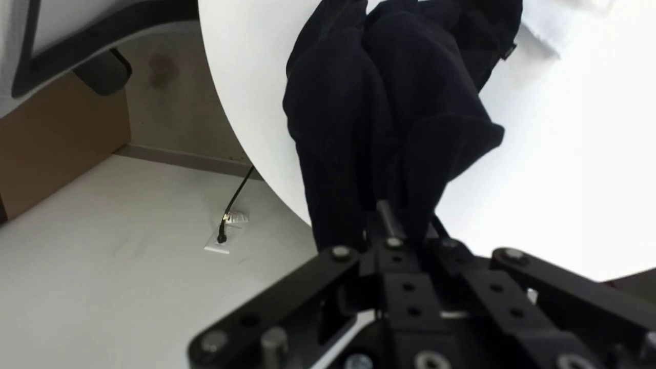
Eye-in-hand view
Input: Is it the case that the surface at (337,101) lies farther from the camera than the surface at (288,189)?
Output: No.
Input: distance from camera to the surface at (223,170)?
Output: 1.383 metres.
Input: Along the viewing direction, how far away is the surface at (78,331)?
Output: 0.783 metres.
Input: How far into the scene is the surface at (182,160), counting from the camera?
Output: Depth: 1.410 metres.
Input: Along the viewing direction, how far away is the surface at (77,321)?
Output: 0.804 metres.
